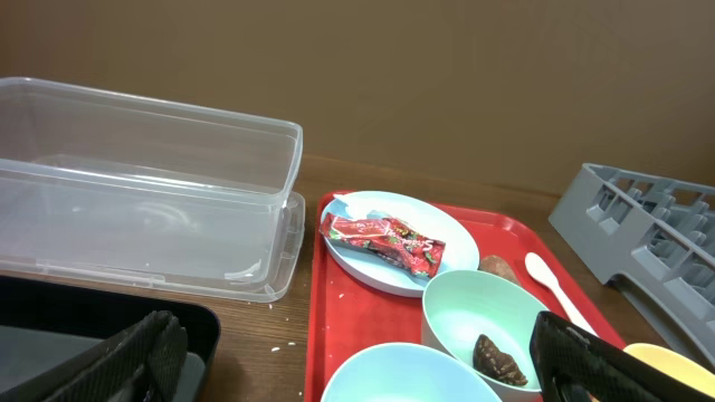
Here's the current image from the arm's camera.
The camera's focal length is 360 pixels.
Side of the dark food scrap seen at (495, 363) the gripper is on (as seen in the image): left
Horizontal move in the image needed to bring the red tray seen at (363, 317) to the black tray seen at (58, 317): left.
